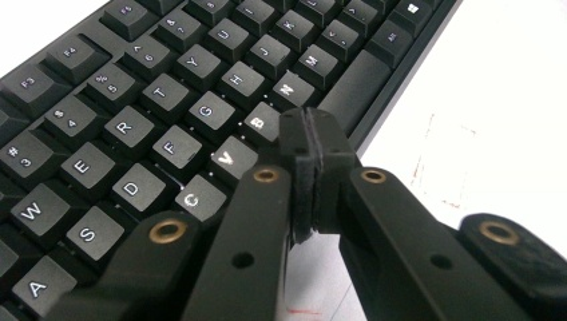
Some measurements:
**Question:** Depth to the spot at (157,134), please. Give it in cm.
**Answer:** The depth is 11.0 cm.

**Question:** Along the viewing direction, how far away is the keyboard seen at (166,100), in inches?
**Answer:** Looks like 4.4 in.

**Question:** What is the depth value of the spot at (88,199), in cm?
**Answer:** Estimated at 9.9 cm.

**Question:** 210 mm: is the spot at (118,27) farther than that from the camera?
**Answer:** Nope

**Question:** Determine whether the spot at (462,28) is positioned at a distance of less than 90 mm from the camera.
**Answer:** Nope

